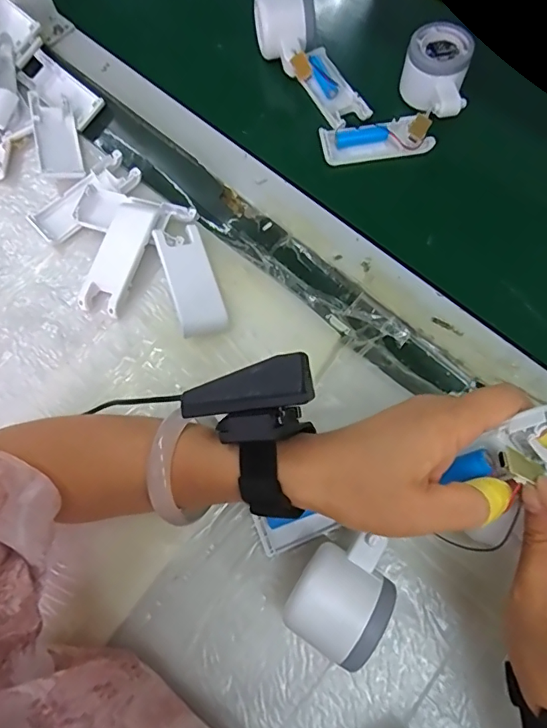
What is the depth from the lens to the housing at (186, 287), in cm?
40.4
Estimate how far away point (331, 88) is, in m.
0.480
